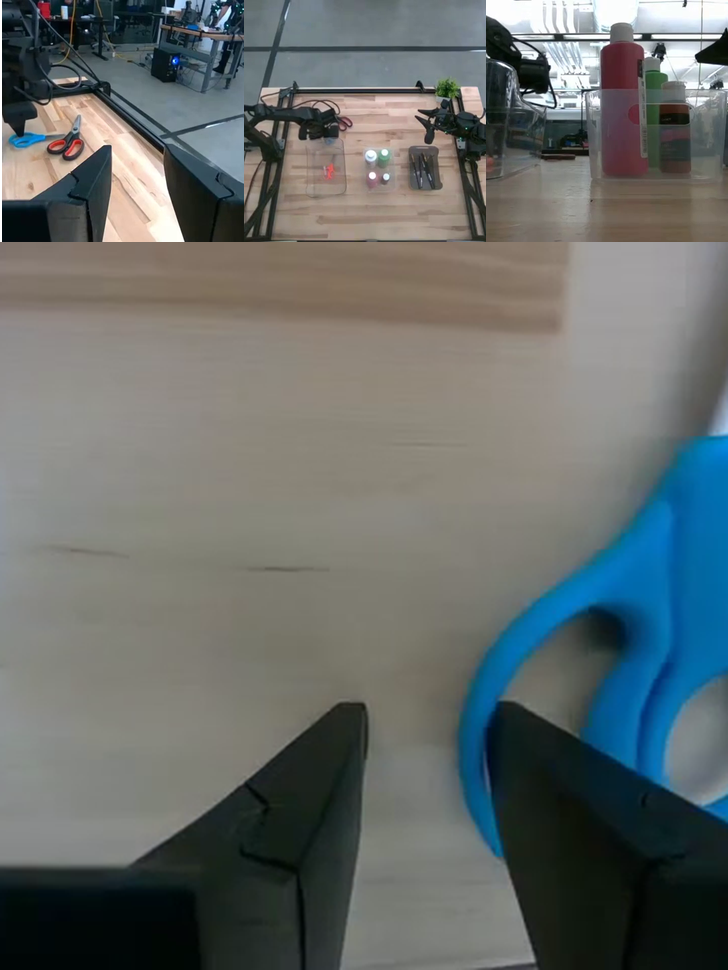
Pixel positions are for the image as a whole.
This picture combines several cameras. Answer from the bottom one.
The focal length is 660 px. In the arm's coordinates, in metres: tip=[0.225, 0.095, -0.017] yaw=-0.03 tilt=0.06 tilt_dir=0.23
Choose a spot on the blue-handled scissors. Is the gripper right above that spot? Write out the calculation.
Blue-handled scissors: at (666, 665)
Going straight down, the gripper lands at: (426, 718)
Offset right in the image ~ 0.038 m
Offset up in the image ~ 0.011 m
Image right, in the arm's axes = (cos(yaw), sin(yaw)) = (cos(-0.03), sin(-0.03)) = (1.000, -0.030)
Image up, in the arm's axes = (-sin(yaw), cos(yaw)) = (0.030, 1.000)
Move = offset right * image right + offset up * image up = 0.038 * (1.000, -0.030) + 0.011 * (0.030, 1.000) = (0.038, 0.010) m
New position = tip + move = (0.225, 0.095) + (0.038, 0.010) = (0.263, 0.105) m
Distance to move = sqrt(0.038**2 + 0.010**2) = 0.039 m
Lined up (within 0.02 m)? 0.039 >= 0.02, so no
